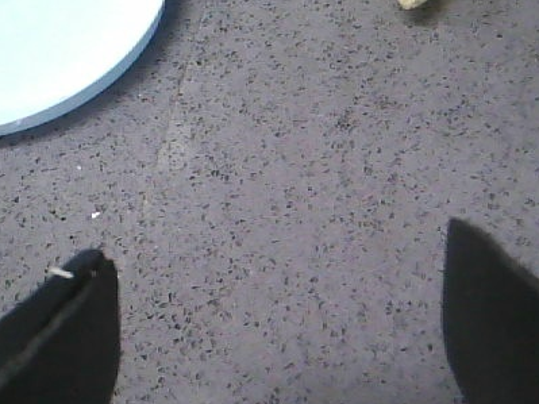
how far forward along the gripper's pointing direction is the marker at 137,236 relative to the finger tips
No marker in view

what is distance of the plate at 7,2 to the camera
0.378 metres

